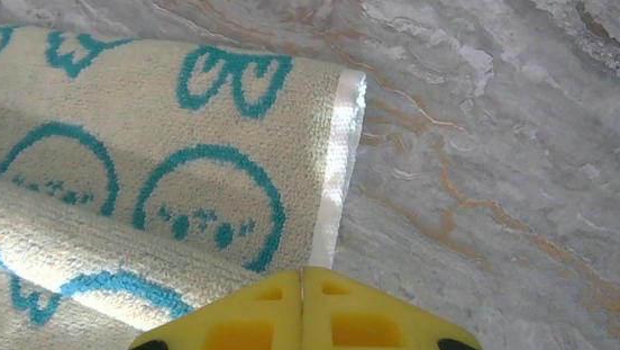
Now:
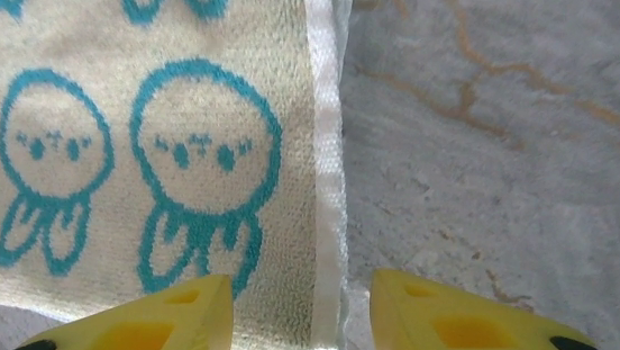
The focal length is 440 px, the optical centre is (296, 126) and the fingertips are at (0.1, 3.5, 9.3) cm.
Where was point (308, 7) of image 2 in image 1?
[332, 127]
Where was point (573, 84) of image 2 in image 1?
[526, 222]
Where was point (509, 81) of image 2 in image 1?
[479, 214]
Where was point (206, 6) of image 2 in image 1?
[250, 107]
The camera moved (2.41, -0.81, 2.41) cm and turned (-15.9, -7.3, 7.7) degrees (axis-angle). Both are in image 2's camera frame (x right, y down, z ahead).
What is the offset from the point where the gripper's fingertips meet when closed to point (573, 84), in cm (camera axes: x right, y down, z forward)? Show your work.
Same point in image 1: (526, 222)
Lens distortion: small
With the camera's turn undone = (526, 222) rotated by (15.9, 7.3, -7.7) degrees = (603, 64)
Parallax in x = 603 - 573 = 30 px
Pixels from centre = 603 - 296 = 307 px
Depth = (focal length * move right - pixels from centre * move ahead) / parallax = (440 * 2.41 - 307 * 2.41) / 30 = (1060.4 - 739.87) / 30 = 320.53 / 30 = 10.7 cm
Right of the camera = (x - centre x) * depth / focal length = (573 - 296) * 10.7 / 440 = 6.7 cm
Down from the camera = (y - centre y) * depth / focal length = (84 - 126) * 10.7 / 440 = -1.0 cm
From the fingertips = (right, down, depth) - fingertips = (6.7, -1.0, 10.7) - (0.1, 3.5, 9.3) = (6.6, -4.5, 1.4) cm
If I closed now, would that point be between the fingertips? no
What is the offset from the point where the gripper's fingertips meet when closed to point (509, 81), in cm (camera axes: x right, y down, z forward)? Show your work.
Same point in image 1: (479, 214)
Lens distortion: small
With the camera's turn undone = (479, 214) rotated by (15.9, 7.3, -7.7) degrees = (549, 62)
Parallax in x = 549 - 509 = 40 px
Pixels from centre = 549 - 296 = 253 px
Depth = (focal length * move right - pixels from centre * move ahead) / parallax = (440 * 2.41 - 253 * 2.41) / 40 = (1060.4 - 609.73) / 40 = 450.67 / 40 = 11.3 cm
Right of the camera = (x - centre x) * depth / focal length = (509 - 296) * 11.3 / 440 = 5.5 cm
Down from the camera = (y - centre y) * depth / focal length = (81 - 126) * 11.3 / 440 = -1.2 cm
From the fingertips = (right, down, depth) - fingertips = (5.5, -1.2, 11.3) - (0.1, 3.5, 9.3) = (5.4, -4.7, 2.0) cm
If I closed now, would that point be between the fingertips? no
